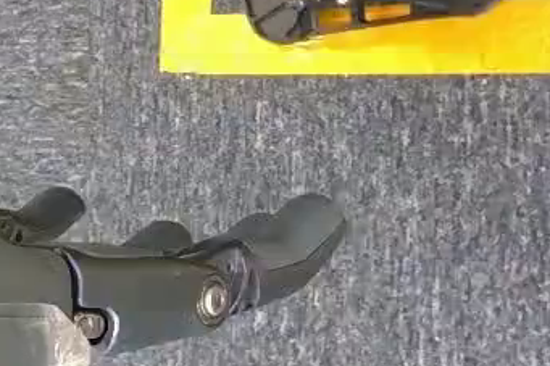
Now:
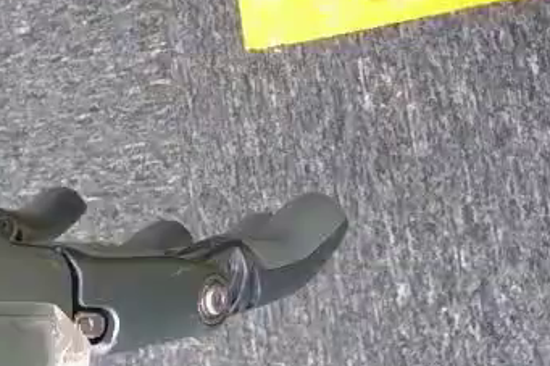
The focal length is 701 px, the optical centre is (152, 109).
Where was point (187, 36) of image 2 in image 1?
[109, 46]
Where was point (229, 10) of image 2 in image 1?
[151, 30]
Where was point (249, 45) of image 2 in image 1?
[163, 67]
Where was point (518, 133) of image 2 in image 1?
[381, 195]
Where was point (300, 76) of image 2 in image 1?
[204, 105]
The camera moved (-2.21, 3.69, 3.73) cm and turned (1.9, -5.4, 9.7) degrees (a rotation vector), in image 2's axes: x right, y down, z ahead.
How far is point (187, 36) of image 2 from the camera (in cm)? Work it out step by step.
In image 1: (109, 46)
Lens distortion: small
Corrected for the turn = (109, 46) rotated by (-1.9, 5.4, -9.7) degrees = (167, 72)
Disparity in y = 72 - 36 = 36 px
Pixels from centre = 72 - 109 = -37 px
Depth = (focal length × move down - pixels from centre × move ahead) / disparity = (701 × 3.69 - (-37) × 3.73) / 36 = (2586.69 - (-138.01)) / 36 = 2724.7 / 36 = 75.7 cm
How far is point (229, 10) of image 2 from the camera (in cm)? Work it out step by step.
In image 1: (151, 30)
Lens distortion: small
Corrected for the turn = (151, 30) rotated by (-1.9, 5.4, -9.7) degrees = (205, 49)
Disparity in y = 49 - 10 = 39 px
Pixels from centre = 49 - 109 = -60 px
Depth = (focal length × move down - pixels from centre × move ahead) / disparity = (701 × 3.69 - (-60) × 3.73) / 39 = (2586.69 - (-223.8)) / 39 = 2810.49 / 39 = 72.1 cm
